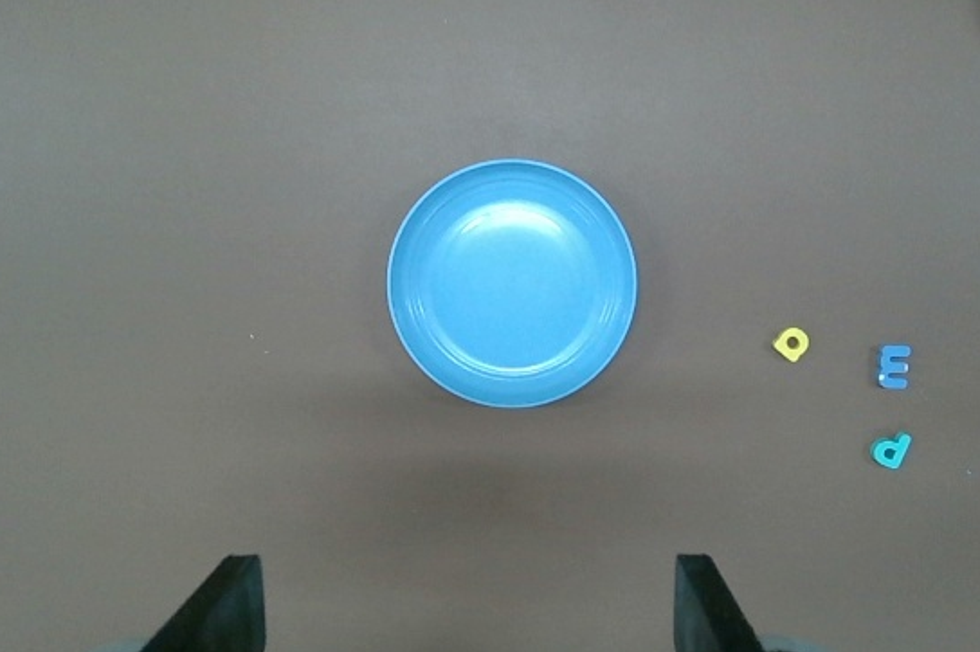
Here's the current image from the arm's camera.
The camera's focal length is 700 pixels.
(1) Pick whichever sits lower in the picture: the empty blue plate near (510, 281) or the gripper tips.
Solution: the gripper tips
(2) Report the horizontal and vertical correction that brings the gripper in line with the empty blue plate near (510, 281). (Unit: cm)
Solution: 0.6 centimeters right; 4.7 centimeters up
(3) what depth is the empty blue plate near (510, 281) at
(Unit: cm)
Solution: 57.1 centimeters
